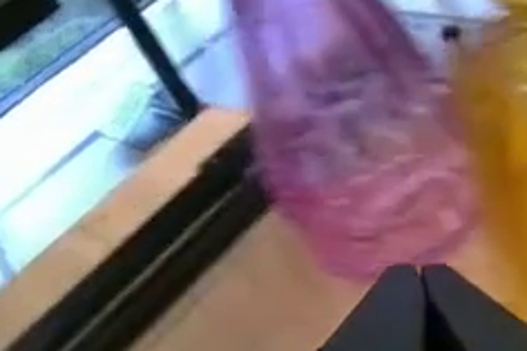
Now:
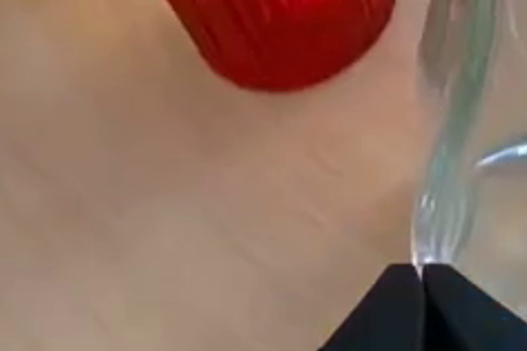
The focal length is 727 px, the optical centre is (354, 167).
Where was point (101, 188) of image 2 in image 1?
out of view
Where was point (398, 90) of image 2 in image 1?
out of view
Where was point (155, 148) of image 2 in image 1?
out of view
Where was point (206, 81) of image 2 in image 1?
out of view
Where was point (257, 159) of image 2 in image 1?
out of view
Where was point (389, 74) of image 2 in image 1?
out of view
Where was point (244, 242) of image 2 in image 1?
out of view
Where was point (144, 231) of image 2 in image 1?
out of view
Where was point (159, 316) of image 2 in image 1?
out of view
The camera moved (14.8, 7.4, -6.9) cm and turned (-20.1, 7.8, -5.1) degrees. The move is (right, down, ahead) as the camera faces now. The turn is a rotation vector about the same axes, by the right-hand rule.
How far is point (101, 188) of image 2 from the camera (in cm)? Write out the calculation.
Same point in image 1: out of view, so can't triangulate
Depth by eye ≈ 19.1 cm
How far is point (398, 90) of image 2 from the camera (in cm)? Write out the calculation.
Same point in image 1: out of view, so can't triangulate
Depth by eye ≈ 18.5 cm
